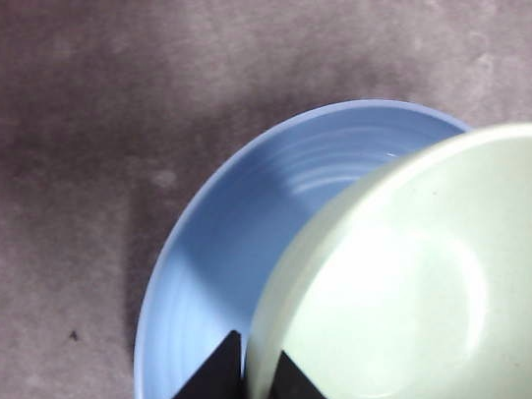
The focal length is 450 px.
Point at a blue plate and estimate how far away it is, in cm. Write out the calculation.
Position in the image: (232, 233)
Endpoints: (135, 344), (393, 101)
Span in pixels = √((393 - 135)² + (344 - 101)²) = 354 px
Actual span ≈ 13.6 cm
Distance = focal length · actual span / span in pixels = 450 · 13.6 / 354 = 17.3 cm
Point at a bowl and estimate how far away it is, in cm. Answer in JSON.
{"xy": [411, 299], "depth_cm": 16.1}
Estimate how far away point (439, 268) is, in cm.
16.0
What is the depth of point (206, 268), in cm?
17.2
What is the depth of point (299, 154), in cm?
18.0
